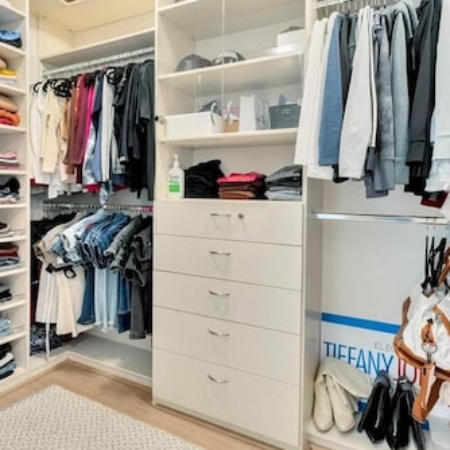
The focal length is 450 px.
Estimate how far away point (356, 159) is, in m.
1.481
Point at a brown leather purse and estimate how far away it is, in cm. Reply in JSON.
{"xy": [427, 338], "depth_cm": 152.6}
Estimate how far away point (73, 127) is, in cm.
232.7
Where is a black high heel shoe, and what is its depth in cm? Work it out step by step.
Pixel: (403, 419)
Endpoints: (402, 376), (404, 449)
Span in the image = √((404 − 402)² + (449 − 376)²) = 73 px
Real span ≈ 29.2 cm
Depth = focal length × real span ÷ span in the image = 450 × 29.2 ÷ 73 = 180.0 cm
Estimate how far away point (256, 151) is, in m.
2.214
